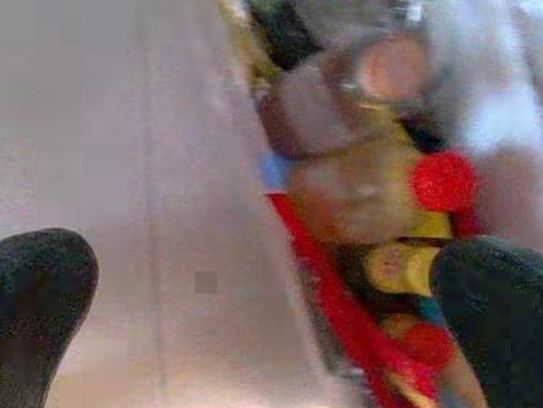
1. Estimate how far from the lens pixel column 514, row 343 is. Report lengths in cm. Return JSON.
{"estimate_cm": 8.4}
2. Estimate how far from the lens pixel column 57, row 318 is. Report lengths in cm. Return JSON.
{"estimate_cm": 8.5}
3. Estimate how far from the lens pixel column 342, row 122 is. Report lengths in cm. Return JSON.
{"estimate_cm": 37.2}
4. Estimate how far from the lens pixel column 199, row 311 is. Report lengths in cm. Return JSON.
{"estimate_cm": 64.8}
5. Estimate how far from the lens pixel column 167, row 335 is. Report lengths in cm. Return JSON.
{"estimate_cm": 63.7}
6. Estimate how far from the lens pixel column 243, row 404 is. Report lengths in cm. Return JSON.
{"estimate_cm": 67.3}
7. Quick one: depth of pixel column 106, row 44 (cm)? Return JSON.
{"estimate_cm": 61.4}
